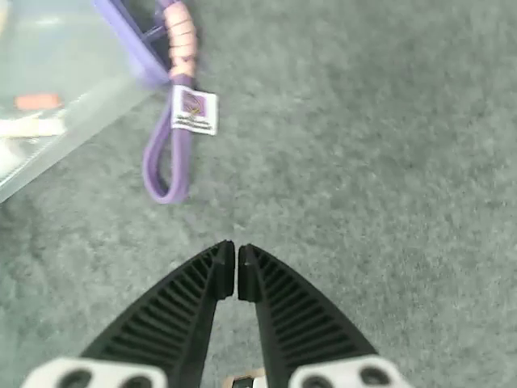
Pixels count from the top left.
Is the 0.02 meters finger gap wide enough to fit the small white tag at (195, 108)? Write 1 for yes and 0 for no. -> 0
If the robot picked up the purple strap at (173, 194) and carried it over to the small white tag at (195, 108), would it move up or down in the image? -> up
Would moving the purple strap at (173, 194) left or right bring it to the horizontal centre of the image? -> right
